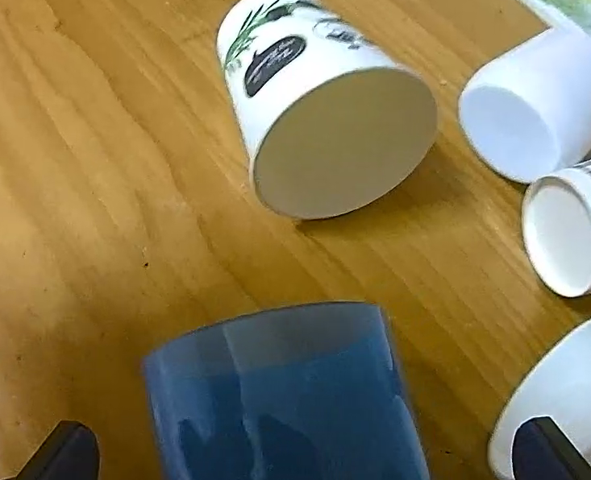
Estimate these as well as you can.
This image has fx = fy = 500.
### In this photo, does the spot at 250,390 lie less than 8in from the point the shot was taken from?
yes

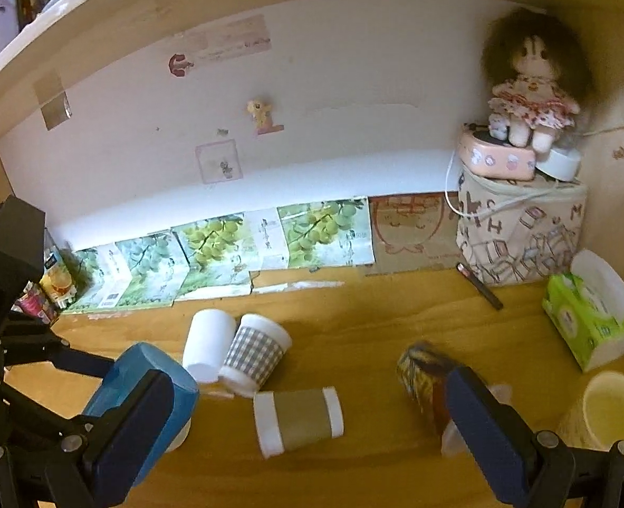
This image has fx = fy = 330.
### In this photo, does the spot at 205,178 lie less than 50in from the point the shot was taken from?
yes

